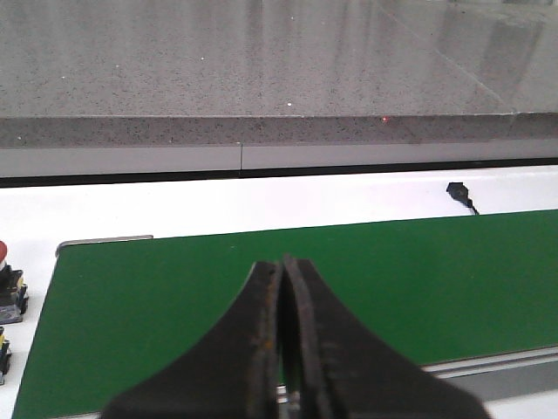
1. From the camera's view, to sweep the green conveyor belt @ (462, 287) away from the gripper, do you sweep to the right?
Yes.
2. Moving from the green conveyor belt @ (462, 287) to the red cap @ (3, 244), does the horizontal pixel coordinate increase?
No.
